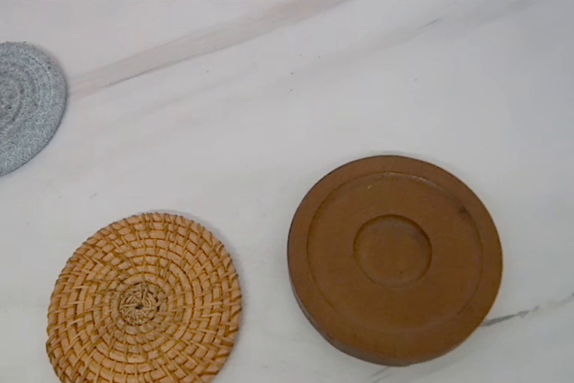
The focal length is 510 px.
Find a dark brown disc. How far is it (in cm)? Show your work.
Position in the image: (393, 260)
Edges: (317, 183), (468, 334)
Size in pixels = sqrt((468 - 317)**2 + (334 - 183)**2) = 214 px
True size ~ 10.8 cm
Distance from the camera = focal length * true size / size in pixels = 510 * 10.8 / 214 = 25.7 cm
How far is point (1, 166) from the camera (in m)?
0.33
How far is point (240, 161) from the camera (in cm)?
31.0
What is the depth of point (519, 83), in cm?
31.0
